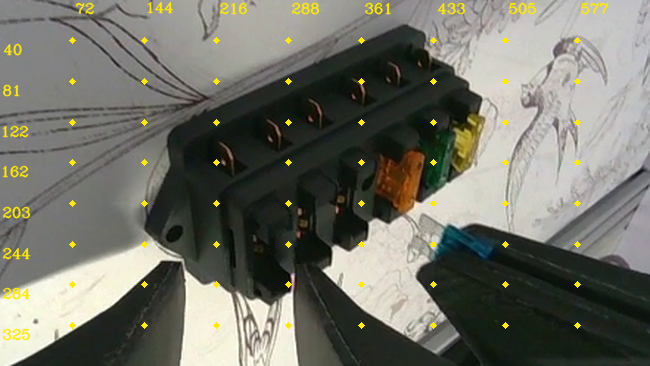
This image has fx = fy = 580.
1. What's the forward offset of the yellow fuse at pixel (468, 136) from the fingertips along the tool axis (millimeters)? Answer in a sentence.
Counting only the direction the gripper points, the yellow fuse at pixel (468, 136) is ahead of the jaw tips by 47 millimeters.
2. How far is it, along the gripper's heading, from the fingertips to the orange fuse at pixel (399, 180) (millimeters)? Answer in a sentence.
Along the gripper's pointing direction, the orange fuse at pixel (399, 180) lies ahead of the fingertips by 27 millimeters.
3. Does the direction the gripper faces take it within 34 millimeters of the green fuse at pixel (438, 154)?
No.
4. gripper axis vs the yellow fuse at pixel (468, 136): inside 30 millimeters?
No.
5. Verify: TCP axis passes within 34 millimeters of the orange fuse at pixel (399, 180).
No.
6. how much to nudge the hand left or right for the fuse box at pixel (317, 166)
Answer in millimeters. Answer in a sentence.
With respect to the gripper tips, the lateral displacement of the fuse box at pixel (317, 166) is 25 millimeters to the right.
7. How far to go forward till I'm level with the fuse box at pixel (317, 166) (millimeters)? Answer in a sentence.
Along the tool axis, the fuse box at pixel (317, 166) sits beyond the tool tip by 18 millimeters.
